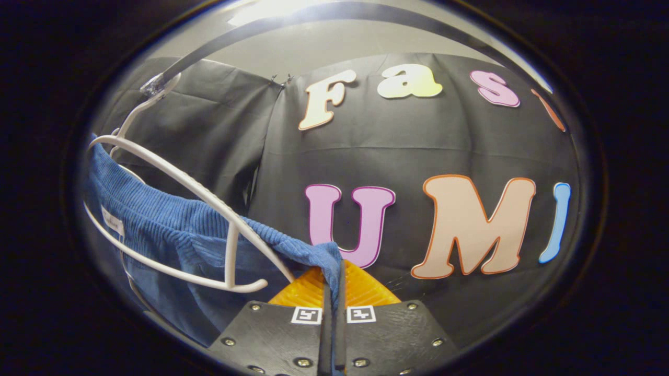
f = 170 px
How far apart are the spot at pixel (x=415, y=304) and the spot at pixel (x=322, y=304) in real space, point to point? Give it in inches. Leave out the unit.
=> 2.0
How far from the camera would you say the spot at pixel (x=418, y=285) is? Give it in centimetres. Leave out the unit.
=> 33.6
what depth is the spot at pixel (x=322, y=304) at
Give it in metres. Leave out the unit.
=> 0.073
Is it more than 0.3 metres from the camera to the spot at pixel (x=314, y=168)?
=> yep
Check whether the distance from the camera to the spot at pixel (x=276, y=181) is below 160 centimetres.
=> yep
